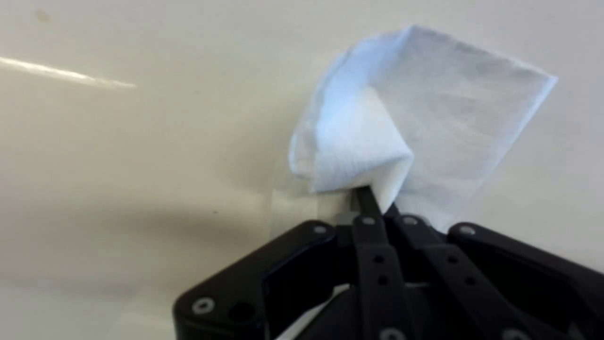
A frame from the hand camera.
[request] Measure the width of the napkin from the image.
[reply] Close to 0.099 m.
